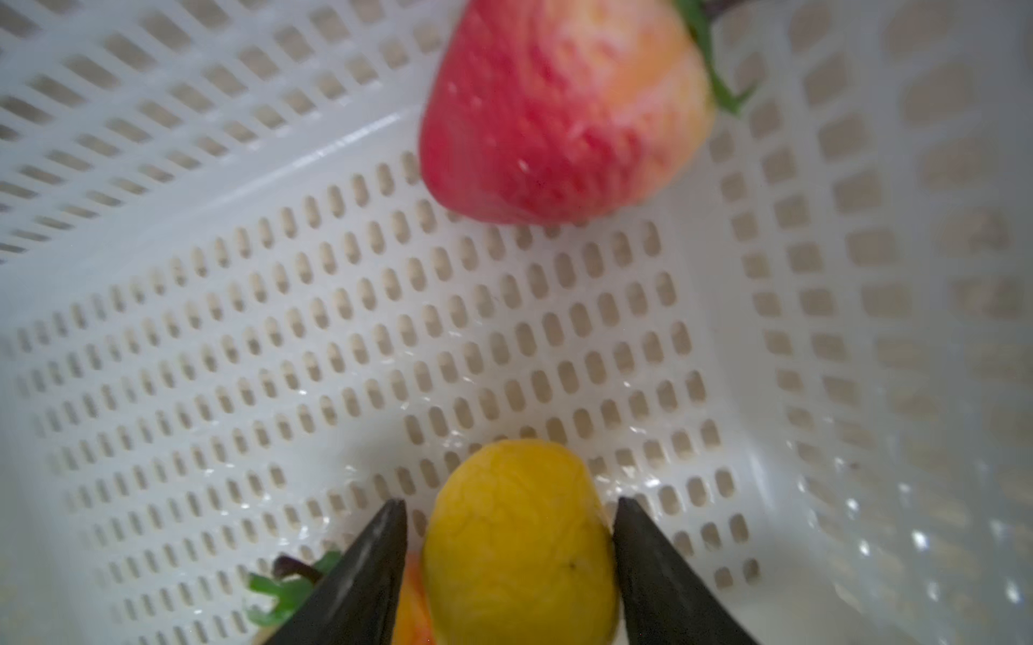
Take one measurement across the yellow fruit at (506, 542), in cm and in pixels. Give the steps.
True span ≈ 4.3 cm
Opposite edges: (425, 542), (611, 542)
Apparent span = 611 - 425 = 186 px
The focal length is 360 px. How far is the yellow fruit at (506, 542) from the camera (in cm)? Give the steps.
Distance = focal length × true span / apparent span = 360 × 4.3 / 186 = 8.3 cm
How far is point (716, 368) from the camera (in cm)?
11.9
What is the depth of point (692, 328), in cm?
11.8
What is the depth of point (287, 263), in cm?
13.2
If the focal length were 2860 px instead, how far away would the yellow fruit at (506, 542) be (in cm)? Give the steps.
Distance = focal length × true span / apparent span = 2860 × 4.3 / 186 = 66.1 cm
